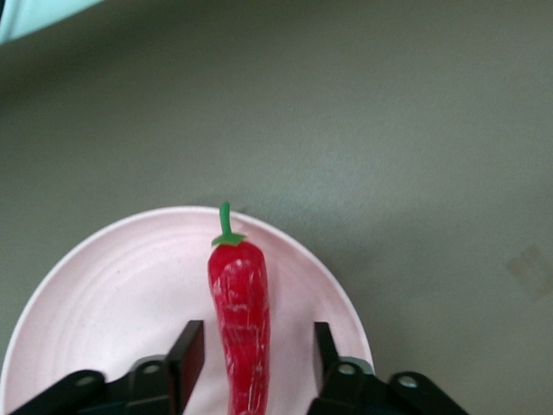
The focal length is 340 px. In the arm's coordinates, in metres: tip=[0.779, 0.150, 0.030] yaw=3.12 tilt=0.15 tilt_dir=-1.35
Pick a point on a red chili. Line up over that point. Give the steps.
Red chili: pixel (239, 321)
Going straight down, the gripper lands at: (259, 334)
Offset right in the image ≈ -0.009 m
Offset up in the image ≈ 0.008 m
Image right, in the arm's axes = (cos(yaw), sin(yaw)) = (cos(3.12), sin(3.12)) = (-1.000, 0.022)
Image up, in the arm's axes = (-sin(yaw), cos(yaw)) = (-0.022, -1.000)
Move = offset right × image right + offset up × image up = -0.009 × (-1.000, 0.022) + 0.008 × (-0.022, -1.000) = (0.009, -0.008) m
Target = tip + move = (0.779, 0.150) + (0.009, -0.008) = (0.788, 0.142) m
Distance to move = √(0.009² + (-0.008)²) = 0.012 m
Already lined up (within 0.02 m)? 0.012 < 0.02, so yes
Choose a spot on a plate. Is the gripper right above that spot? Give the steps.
Plate: pixel (113, 303)
Going straight down, the gripper lands at: (259, 334)
Offset right in the image ≈ -0.092 m
Offset up in the image ≈ 0.010 m
Image right, in the arm's axes = (cos(yaw), sin(yaw)) = (cos(3.12), sin(3.12)) = (-1.000, 0.022)
Image up, in the arm's axes = (-sin(yaw), cos(yaw)) = (-0.022, -1.000)
Move = offset right × image right + offset up × image up = -0.092 × (-1.000, 0.022) + 0.010 × (-0.022, -1.000) = (0.092, -0.012) m
Target = tip + move = (0.779, 0.150) + (0.092, -0.012) = (0.871, 0.138) m
Distance to move = √(0.092² + (-0.012)²) = 0.093 m
Lined up (within 0.02 m)? 0.093 ≥ 0.02, so no
